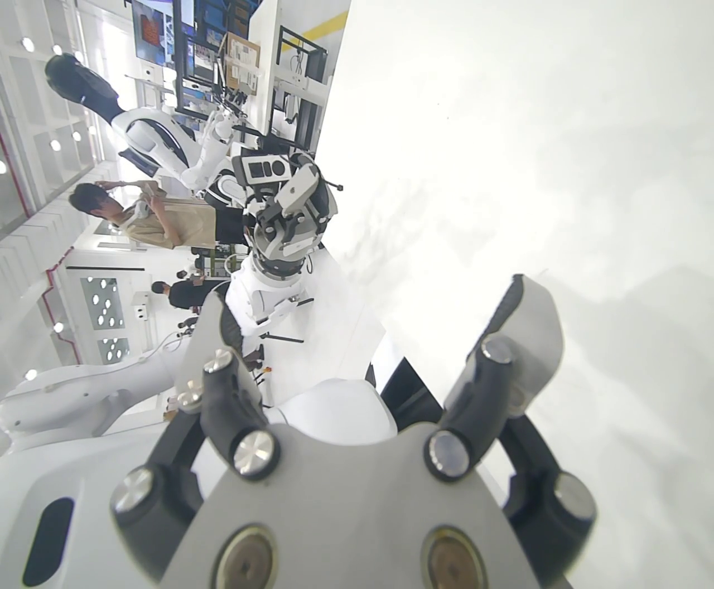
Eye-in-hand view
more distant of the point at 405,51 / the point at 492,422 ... the point at 405,51
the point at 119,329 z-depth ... 4.415 meters
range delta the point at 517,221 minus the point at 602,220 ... 0.046 meters
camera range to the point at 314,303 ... 2.254 meters
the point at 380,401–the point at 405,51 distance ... 0.599 meters
